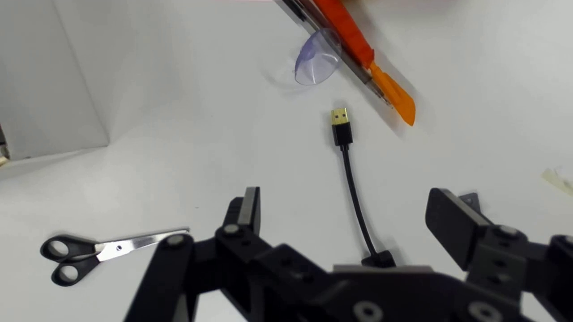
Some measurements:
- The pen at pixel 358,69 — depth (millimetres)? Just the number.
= 253
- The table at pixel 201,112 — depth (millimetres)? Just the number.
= 272
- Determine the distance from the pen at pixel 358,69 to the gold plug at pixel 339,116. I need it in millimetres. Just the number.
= 42
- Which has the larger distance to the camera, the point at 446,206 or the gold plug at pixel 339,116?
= gold plug at pixel 339,116
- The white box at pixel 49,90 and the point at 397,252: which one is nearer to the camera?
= white box at pixel 49,90
